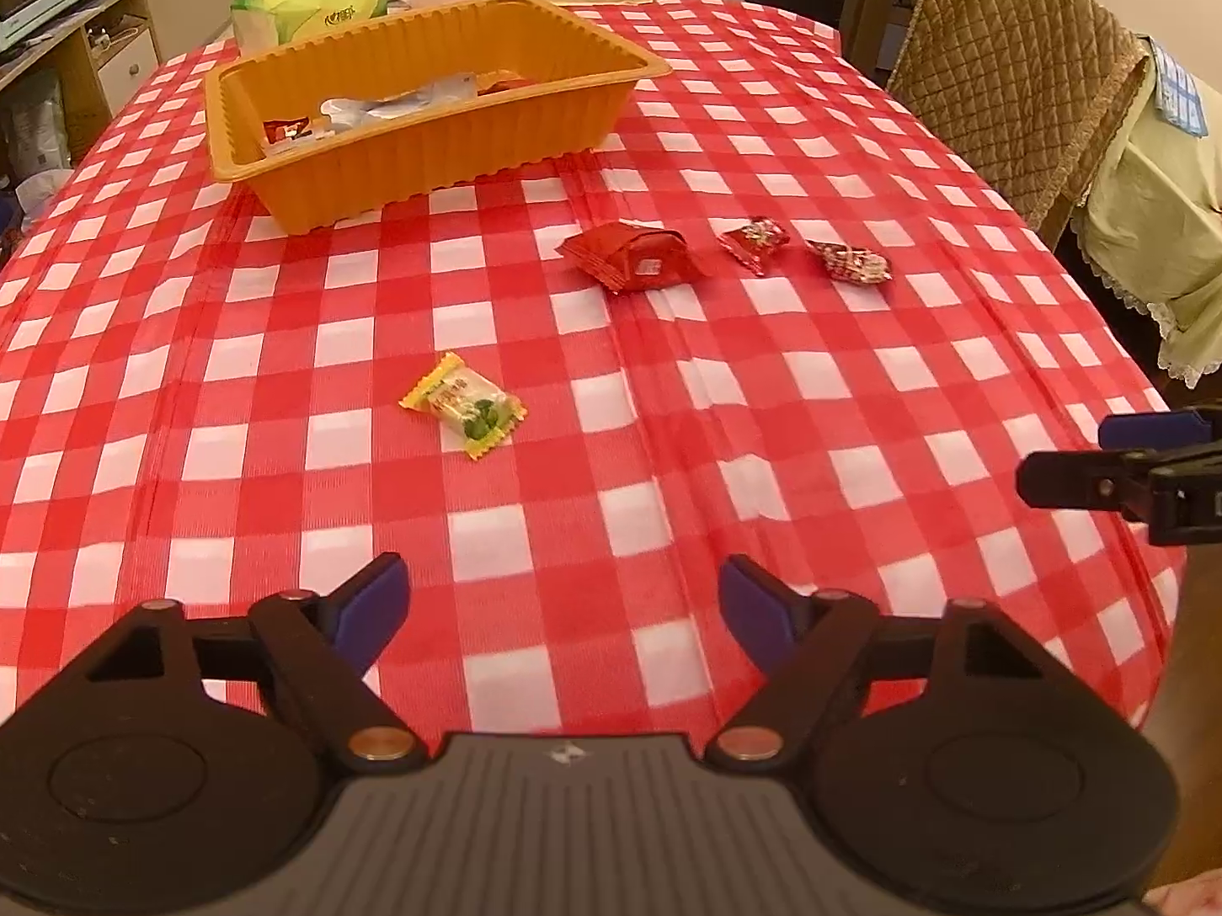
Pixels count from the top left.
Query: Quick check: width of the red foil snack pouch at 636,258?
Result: 3.6 centimeters
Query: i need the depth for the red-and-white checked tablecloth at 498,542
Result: 22.1 centimeters
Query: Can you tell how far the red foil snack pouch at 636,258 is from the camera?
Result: 28.9 centimeters
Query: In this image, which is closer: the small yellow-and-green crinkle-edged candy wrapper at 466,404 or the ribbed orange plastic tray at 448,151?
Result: the small yellow-and-green crinkle-edged candy wrapper
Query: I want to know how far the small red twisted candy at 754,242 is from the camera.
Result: 31.8 centimeters
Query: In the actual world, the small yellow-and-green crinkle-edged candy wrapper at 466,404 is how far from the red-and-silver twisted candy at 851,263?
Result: 22.1 centimeters
